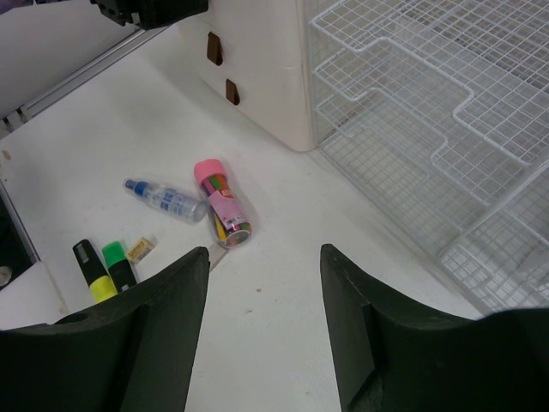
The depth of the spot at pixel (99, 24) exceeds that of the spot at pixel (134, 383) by 63.8 centimeters.
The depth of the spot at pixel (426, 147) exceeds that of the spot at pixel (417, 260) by 6.2 centimeters.
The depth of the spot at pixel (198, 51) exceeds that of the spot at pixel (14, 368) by 45.8 centimeters.
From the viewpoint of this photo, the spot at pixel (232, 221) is 40.9 centimeters away.
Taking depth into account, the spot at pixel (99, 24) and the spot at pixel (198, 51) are 36.5 centimeters apart.
